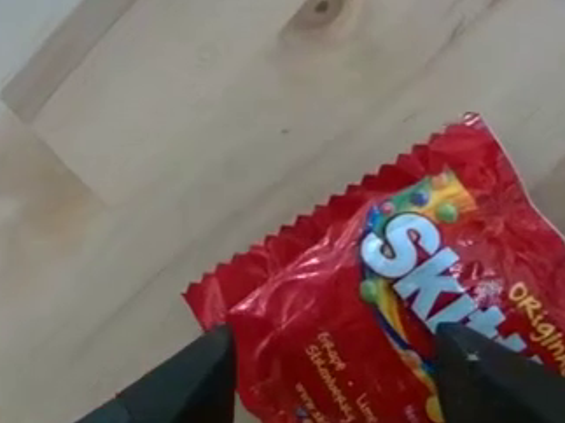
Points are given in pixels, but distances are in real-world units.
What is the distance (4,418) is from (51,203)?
0.162 ft

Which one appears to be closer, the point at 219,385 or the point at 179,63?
the point at 219,385

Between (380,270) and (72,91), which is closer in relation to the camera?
(380,270)

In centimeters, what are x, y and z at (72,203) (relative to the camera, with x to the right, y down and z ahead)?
(-4.7, -0.2, 12.8)

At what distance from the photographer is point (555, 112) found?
112mm

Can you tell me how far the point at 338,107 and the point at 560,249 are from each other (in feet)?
0.169

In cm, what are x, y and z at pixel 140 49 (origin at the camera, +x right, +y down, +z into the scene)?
(-3.2, -3.6, 13.0)

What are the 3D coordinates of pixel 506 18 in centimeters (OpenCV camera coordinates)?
(4.5, -3.9, 11.7)

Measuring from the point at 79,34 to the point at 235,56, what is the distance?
3.8 centimetres

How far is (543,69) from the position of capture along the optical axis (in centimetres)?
11.4

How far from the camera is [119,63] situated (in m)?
0.131

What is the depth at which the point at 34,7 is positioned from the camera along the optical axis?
5.40 inches

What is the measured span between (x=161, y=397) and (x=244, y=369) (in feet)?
0.132

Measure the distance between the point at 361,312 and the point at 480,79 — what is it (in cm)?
5.3

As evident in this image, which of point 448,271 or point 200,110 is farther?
point 200,110

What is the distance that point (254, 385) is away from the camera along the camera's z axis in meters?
0.111

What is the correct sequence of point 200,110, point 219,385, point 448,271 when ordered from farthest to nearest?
point 200,110
point 448,271
point 219,385

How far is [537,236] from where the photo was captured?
0.343 ft

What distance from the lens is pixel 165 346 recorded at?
0.120 meters

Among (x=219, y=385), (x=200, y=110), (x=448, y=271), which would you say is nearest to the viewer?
(x=219, y=385)

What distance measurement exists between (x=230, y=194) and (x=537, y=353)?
68 mm

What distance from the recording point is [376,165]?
117 mm

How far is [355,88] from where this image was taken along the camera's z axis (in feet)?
0.394
